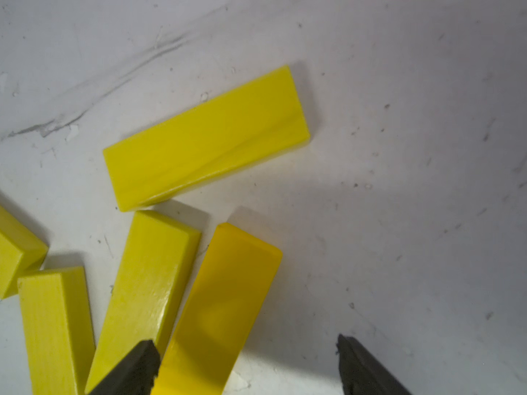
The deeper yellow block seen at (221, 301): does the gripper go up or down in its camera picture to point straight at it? up
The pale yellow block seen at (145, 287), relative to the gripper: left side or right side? left
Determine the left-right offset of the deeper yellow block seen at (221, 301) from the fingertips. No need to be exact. 1 cm left
